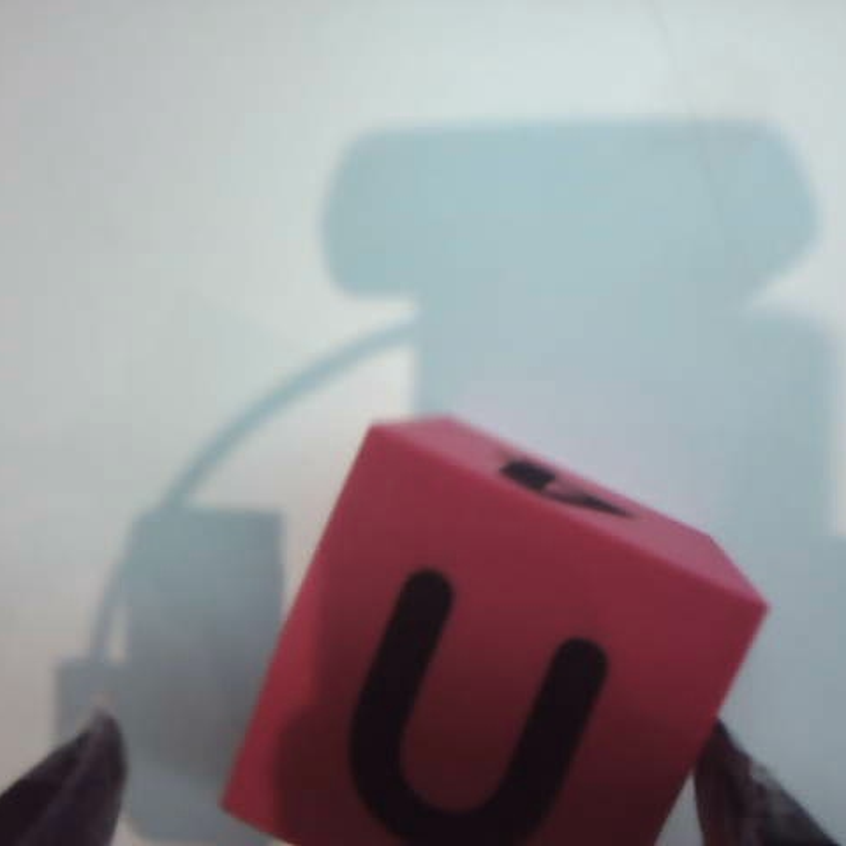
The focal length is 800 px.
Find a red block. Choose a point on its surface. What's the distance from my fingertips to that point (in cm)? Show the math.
Where the fingertips would meet: pixel (405, 732), depth ≈ 9.6 cm
Red block: pixel (512, 644), depth ≈ 9.1 cm
Forward = object depth - fingertip depth = 9.1 - 9.6 = -0.5 cm
Right of the fingertips ≈ 1.2 cm
Down from the fingertips ≈ -1.2 cm
Straight-line distance = √(forward² + right² + down²) = √((-0.5)² + 1.2² + (-1.2)²) = 1.8 cm
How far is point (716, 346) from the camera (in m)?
0.136
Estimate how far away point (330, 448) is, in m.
0.146
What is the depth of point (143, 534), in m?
0.151
